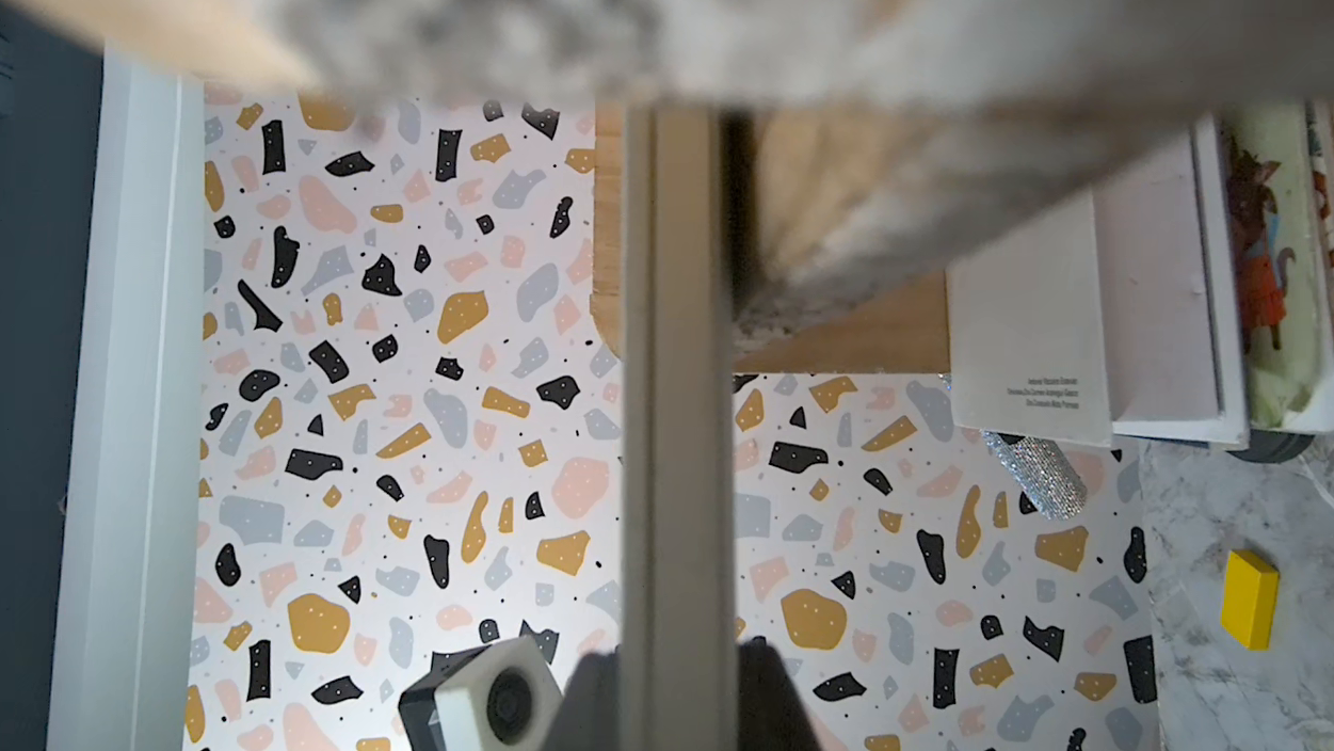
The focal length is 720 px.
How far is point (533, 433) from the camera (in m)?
0.752
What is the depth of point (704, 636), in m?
0.061
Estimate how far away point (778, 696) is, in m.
0.073
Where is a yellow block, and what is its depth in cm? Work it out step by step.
Location: (1248, 577)
Endpoints: (1244, 646), (1254, 553)
Size in the image = √((1254 − 1244)² + (646 − 553)²) = 94 px
True size ≈ 6.7 cm
Depth = focal length × true size ÷ size in the image = 720 × 6.7 ÷ 94 = 51.3 cm
